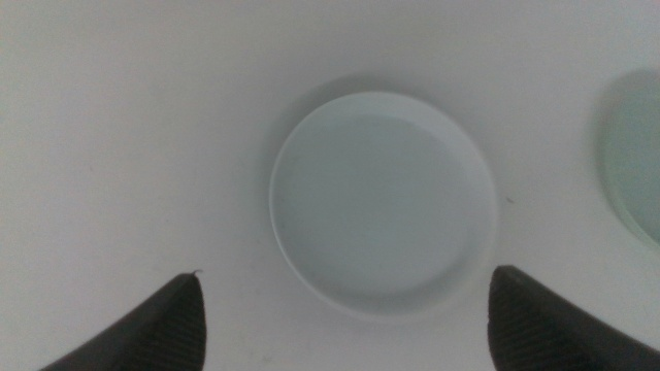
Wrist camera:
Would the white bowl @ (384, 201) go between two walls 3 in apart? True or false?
False
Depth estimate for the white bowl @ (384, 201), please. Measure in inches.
15.2 in
